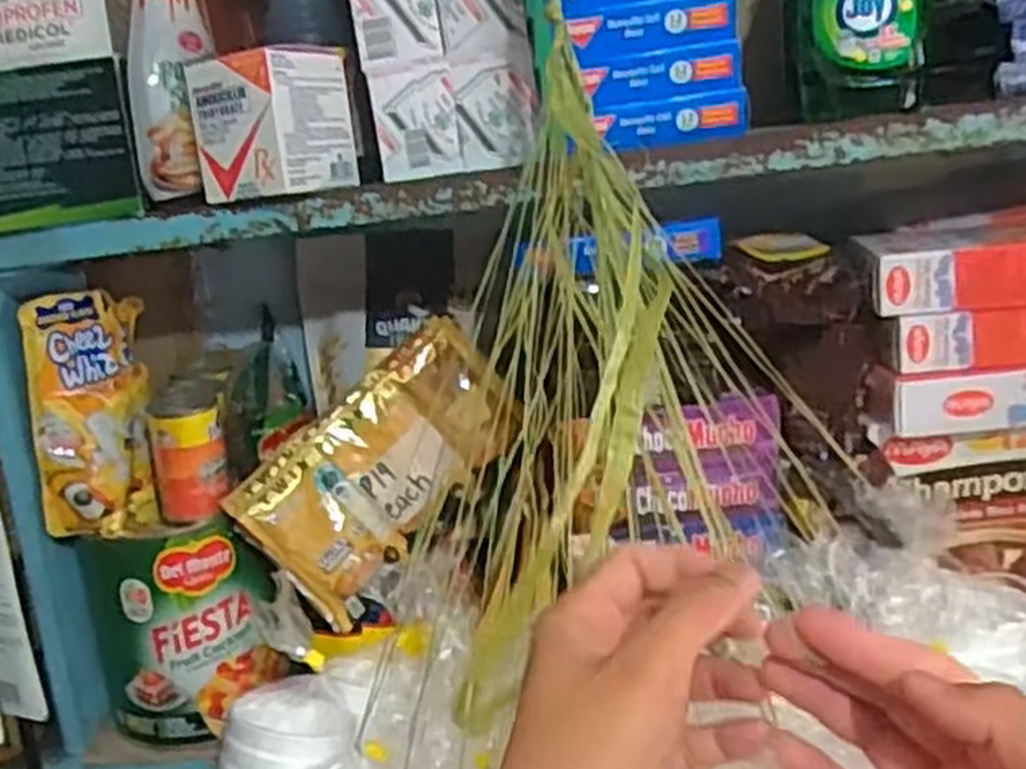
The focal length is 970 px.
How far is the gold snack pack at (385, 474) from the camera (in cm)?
70.0
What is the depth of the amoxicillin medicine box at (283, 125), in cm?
63.1
